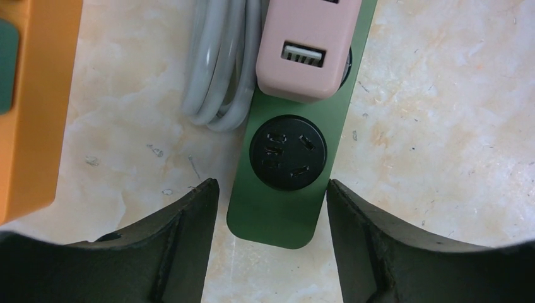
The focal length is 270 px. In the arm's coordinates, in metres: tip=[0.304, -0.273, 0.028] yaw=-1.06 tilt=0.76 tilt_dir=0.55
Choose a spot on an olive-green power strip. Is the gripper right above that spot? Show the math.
Olive-green power strip: at (274, 209)
Spot straight below the gripper: (271, 186)
Gap right in the picture ≈ 0.001 m
Gap up in the picture ≈ -0.008 m
Picture right, in the arm's axes = (cos(yaw), sin(yaw)) = (cos(-1.06), sin(-1.06)) = (0.489, -0.872)
Picture up, in the arm's axes = (-sin(yaw), cos(yaw)) = (0.872, 0.489)
Move = gap right · picture right + gap up · picture up = 0.001 · (0.489, -0.872) + (-0.008) · (0.872, 0.489) = (-0.006, -0.005) m
Goal = tip + move = (0.304, -0.273) + (-0.006, -0.005) = (0.298, -0.278) m
Distance to move = √((-0.006)² + (-0.005)²) = 0.008 m
Lined up (within 0.02 m)? 0.008 < 0.02, so yes
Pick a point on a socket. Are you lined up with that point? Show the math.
Socket: at (288, 145)
Spot straight below the gripper: (271, 186)
Gap right in the picture ≈ 0.008 m
Gap up in the picture ≈ 0.024 m
Picture right, in the arm's axes = (cos(yaw), sin(yaw)) = (cos(-1.06), sin(-1.06)) = (0.489, -0.872)
Picture up, in the arm's axes = (-sin(yaw), cos(yaw)) = (0.872, 0.489)
Move = gap right · picture right + gap up · picture up = 0.008 · (0.489, -0.872) + 0.024 · (0.872, 0.489) = (0.025, 0.005) m
Goal = tip + move = (0.304, -0.273) + (0.025, 0.005) = (0.329, -0.268) m
Distance to move = √(0.025² + 0.005²) = 0.025 m
Lined up (within 0.02 m)? 0.025 ≥ 0.02, so no
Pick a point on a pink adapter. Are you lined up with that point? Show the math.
Pink adapter: at (309, 26)
Spot straight below the gripper: (271, 186)
Gap right in the picture ≈ 0.012 m
Gap up in the picture ≈ 0.062 m
Picture right, in the arm's axes = (cos(yaw), sin(yaw)) = (cos(-1.06), sin(-1.06)) = (0.489, -0.872)
Picture up, in the arm's axes = (-sin(yaw), cos(yaw)) = (0.872, 0.489)
Move = gap right · picture right + gap up · picture up = 0.012 · (0.489, -0.872) + 0.062 · (0.872, 0.489) = (0.060, 0.020) m
Goal = tip + move = (0.304, -0.273) + (0.060, 0.020) = (0.364, -0.253) m
Distance to move = √(0.060² + 0.020²) = 0.063 m
Lined up (within 0.02 m)? 0.063 ≥ 0.02, so no
